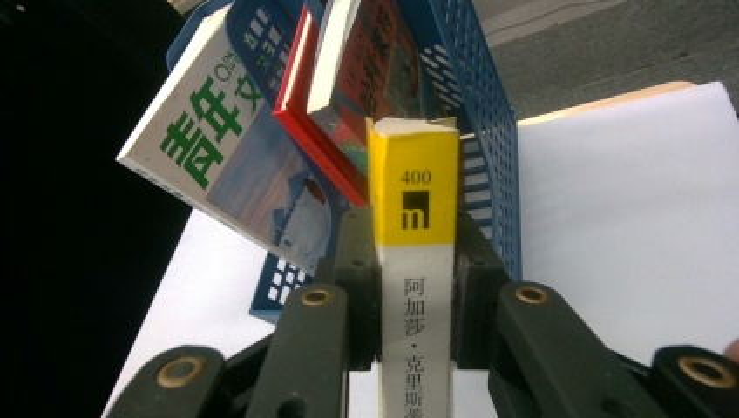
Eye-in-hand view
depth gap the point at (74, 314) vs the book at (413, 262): 116.1 cm.
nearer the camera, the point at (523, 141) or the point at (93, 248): The point at (523, 141).
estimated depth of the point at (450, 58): 25.9 cm.
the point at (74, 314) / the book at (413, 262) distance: 155.9 cm.
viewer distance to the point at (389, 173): 7.5 cm.
